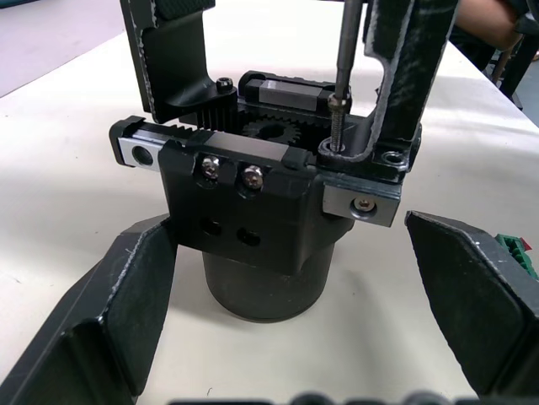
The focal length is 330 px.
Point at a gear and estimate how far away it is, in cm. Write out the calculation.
Position in the image: (274, 130)
Endpoints: (246, 124), (299, 135)
Size in pixels = √((299 - 246)² + (135 - 124)²) = 54 px
Actual size ≈ 1.7 cm
Distance = focal length × actual size / size in pixels = 330 × 1.7 / 54 = 10.4 cm
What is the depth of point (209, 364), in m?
0.102
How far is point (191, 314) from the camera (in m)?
0.115
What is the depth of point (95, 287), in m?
0.061
